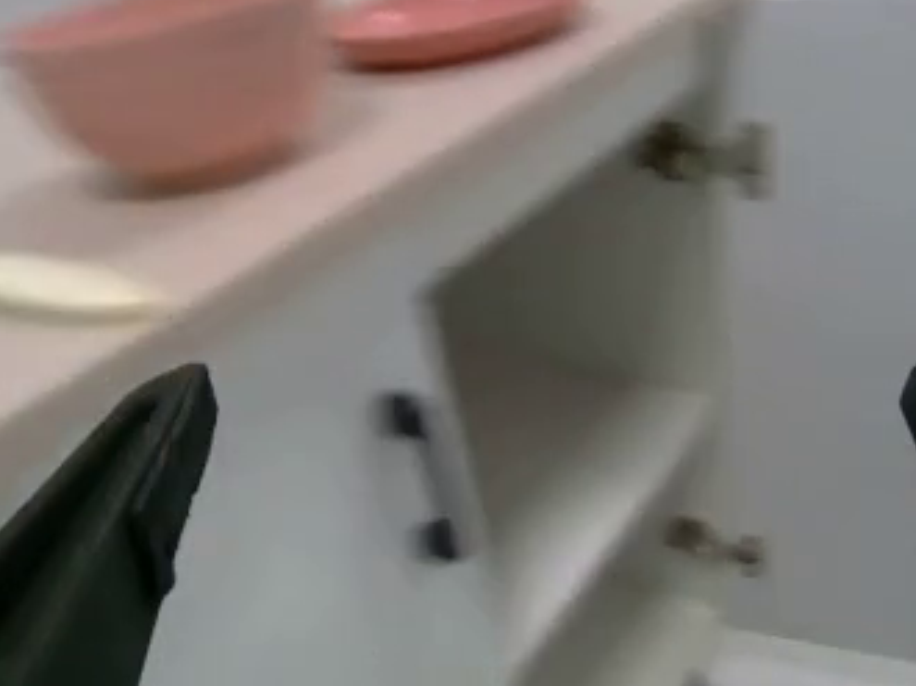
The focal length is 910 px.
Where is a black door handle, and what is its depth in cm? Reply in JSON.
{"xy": [403, 415], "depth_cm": 45.2}
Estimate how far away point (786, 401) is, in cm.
82.3
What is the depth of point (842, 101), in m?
0.664
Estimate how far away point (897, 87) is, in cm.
64.3
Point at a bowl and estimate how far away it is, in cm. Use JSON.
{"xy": [176, 70], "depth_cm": 38.2}
